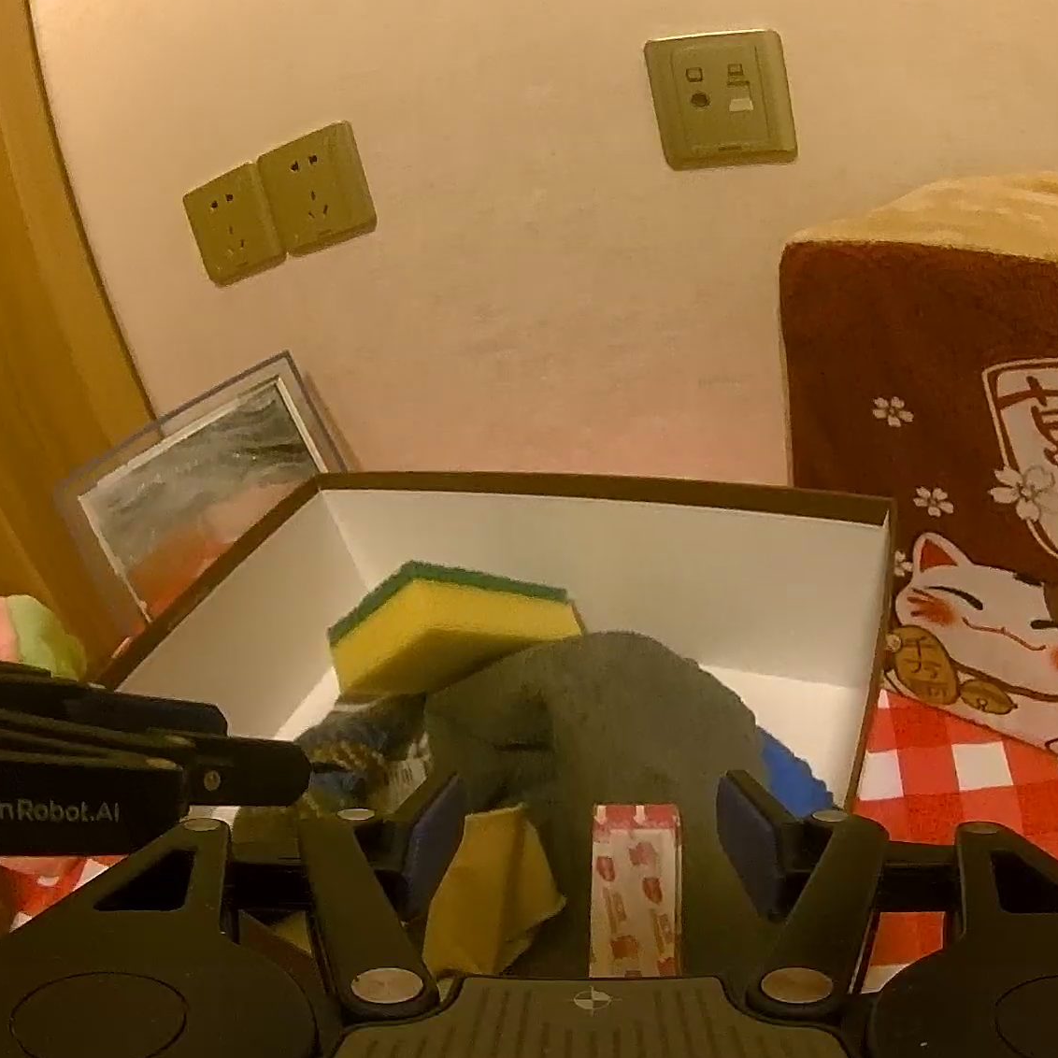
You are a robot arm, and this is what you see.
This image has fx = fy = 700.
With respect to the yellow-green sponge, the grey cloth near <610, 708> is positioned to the right in the frame.
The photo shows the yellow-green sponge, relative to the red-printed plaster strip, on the left.
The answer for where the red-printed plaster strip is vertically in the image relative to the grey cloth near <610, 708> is down.
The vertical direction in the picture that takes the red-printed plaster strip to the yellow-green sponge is up.
